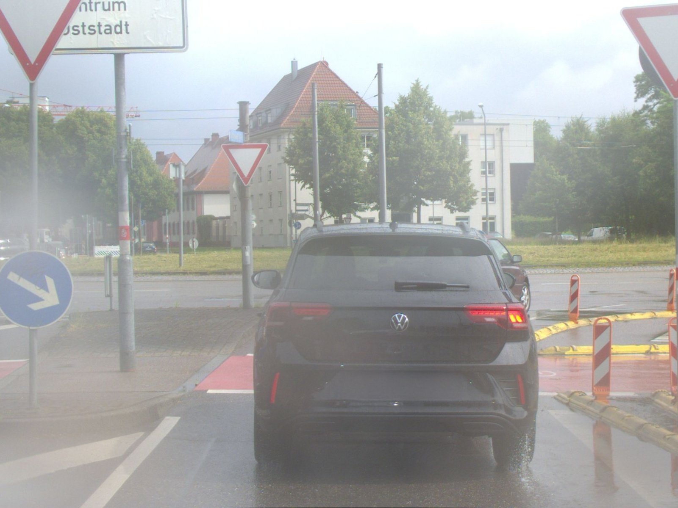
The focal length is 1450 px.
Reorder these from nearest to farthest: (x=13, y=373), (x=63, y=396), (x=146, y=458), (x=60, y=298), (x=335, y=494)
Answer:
(x=335, y=494) → (x=146, y=458) → (x=60, y=298) → (x=63, y=396) → (x=13, y=373)

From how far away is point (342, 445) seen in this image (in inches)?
330

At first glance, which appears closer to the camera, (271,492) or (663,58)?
(271,492)

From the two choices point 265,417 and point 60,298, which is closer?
point 265,417

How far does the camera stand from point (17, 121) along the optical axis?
596 inches

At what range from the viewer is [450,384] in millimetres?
8272

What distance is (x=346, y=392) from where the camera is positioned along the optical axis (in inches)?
329

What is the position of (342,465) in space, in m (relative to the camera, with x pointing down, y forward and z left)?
(1.21, 8.35, -0.02)

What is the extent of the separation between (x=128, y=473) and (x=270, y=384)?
1.21 meters

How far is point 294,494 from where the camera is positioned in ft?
27.2

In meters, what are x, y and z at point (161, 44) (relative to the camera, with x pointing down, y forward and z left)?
(-2.19, 15.23, 1.87)

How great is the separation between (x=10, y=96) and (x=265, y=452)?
25.6 ft

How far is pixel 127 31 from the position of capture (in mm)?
15211

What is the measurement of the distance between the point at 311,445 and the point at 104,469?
141 centimetres

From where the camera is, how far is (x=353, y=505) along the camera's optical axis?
819cm

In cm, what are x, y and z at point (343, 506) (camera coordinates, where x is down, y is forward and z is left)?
(141, 818, -3)

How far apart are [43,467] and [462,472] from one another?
271 centimetres

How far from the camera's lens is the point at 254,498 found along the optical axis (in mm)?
8313

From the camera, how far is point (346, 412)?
27.3ft

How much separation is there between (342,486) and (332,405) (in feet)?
1.58

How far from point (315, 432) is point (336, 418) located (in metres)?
0.15

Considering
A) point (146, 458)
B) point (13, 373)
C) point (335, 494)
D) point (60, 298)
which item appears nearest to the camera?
point (335, 494)

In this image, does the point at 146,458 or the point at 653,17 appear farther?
the point at 653,17
